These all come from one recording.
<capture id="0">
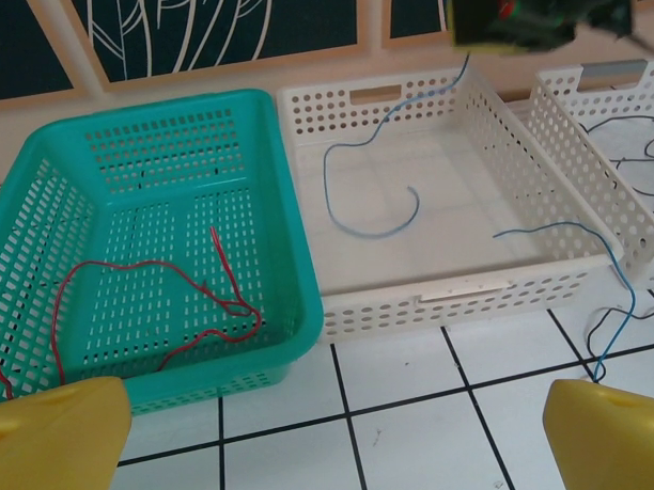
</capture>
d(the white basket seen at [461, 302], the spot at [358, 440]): 5.2 inches.
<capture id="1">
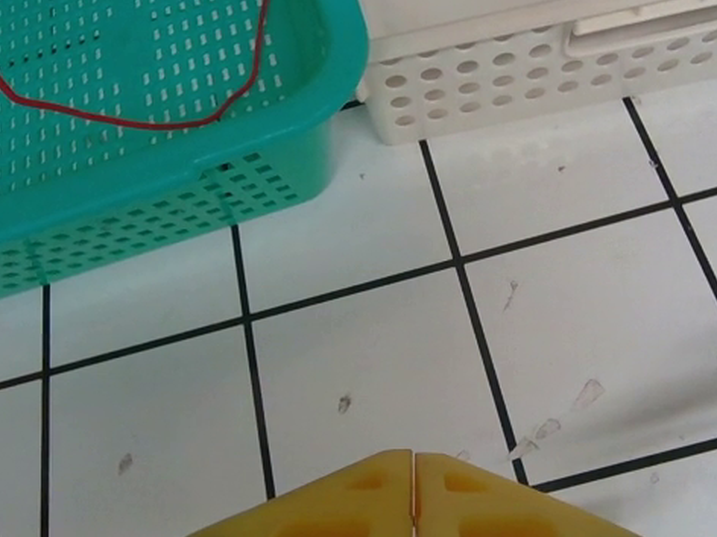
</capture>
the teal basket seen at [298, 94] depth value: 7.4 inches.
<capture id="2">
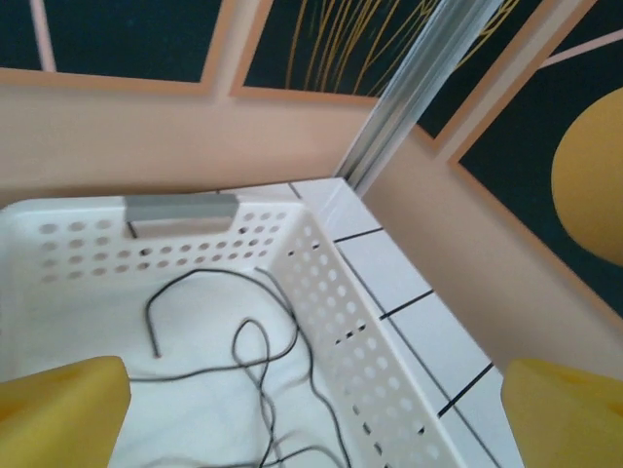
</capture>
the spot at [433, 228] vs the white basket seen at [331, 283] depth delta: 8.1 inches.
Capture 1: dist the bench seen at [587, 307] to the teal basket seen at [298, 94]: 5.8 inches.
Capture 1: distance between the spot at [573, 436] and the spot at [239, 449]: 5.4 inches.
